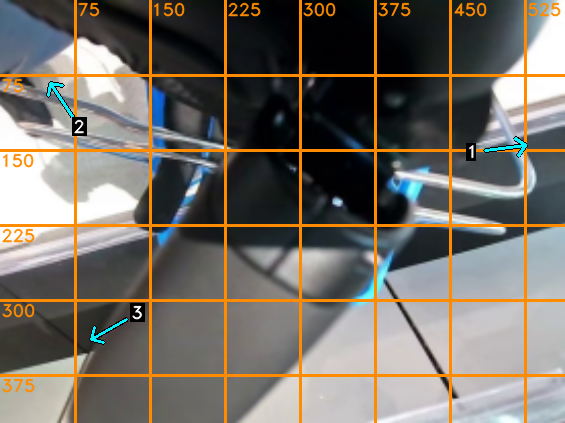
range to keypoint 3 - 23.3 in
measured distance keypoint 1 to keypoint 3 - 39.8 in
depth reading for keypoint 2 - 15.9 in
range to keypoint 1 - 19.8 in
